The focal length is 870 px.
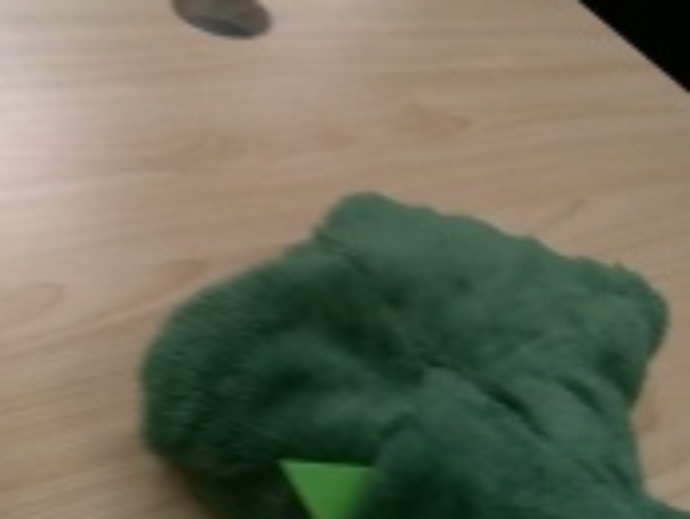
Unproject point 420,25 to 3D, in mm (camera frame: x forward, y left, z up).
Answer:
(478, -39, 124)

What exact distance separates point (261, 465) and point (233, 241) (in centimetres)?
11.9

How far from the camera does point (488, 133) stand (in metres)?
0.412

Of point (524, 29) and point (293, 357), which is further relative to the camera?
point (524, 29)

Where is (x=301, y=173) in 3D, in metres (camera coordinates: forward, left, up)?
(0.343, 0.018, 0.033)

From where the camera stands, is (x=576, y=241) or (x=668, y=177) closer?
(x=576, y=241)

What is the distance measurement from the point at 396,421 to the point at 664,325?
10.8 cm

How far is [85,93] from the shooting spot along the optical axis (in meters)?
0.340

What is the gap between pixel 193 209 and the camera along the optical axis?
30.8 centimetres

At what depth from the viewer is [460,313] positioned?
22.2 cm

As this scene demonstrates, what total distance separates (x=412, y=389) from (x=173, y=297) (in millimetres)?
99

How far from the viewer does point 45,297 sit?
0.259m

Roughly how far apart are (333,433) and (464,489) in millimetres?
32

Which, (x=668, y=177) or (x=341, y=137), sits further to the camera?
(x=668, y=177)

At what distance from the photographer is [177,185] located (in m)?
0.315

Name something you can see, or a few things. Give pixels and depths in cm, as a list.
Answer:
- green plush toy [448,477]: 18.7 cm

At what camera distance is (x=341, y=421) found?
198mm

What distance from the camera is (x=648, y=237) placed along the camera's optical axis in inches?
15.24
